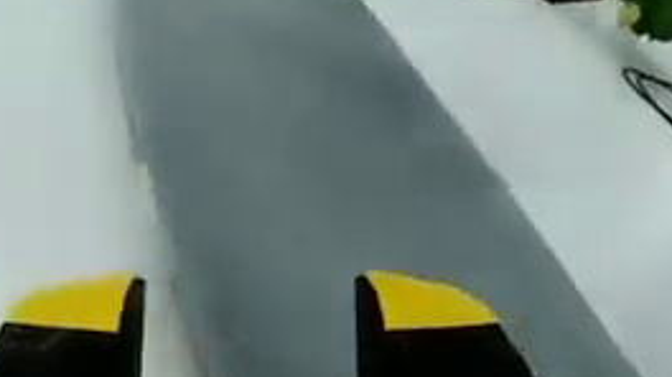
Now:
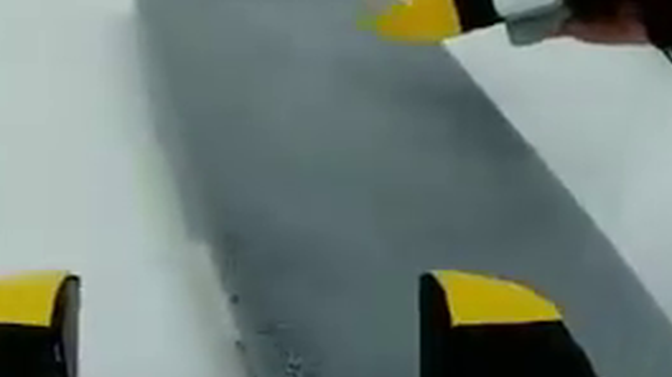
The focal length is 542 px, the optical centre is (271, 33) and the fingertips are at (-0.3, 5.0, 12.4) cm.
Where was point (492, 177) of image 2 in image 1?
[433, 173]
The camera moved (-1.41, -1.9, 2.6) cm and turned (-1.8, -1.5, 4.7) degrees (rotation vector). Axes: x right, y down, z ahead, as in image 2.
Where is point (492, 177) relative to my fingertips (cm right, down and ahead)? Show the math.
Same point in image 1: (433, 173)
Lens distortion: too large to triangulate
Depth by eye: about 25.4 cm
Right of the camera: about 11.3 cm
Down from the camera: about 7.3 cm
From the fingertips = (right, down, depth) - fingertips = (11.3, 7.3, 25.4) - (-0.3, 5.0, 12.4) = (11.6, 2.3, 13.0) cm
Is that point where the fingertips would close? no
